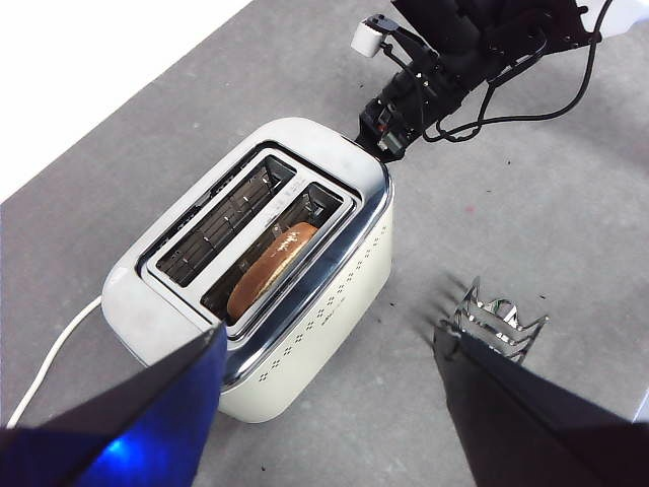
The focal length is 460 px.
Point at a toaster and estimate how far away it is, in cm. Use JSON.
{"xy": [296, 171], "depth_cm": 40.8}
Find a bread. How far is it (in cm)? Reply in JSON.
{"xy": [285, 248], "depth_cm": 36.4}
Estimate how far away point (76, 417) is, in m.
0.08
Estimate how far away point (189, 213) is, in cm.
39.7
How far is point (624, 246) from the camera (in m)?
0.53
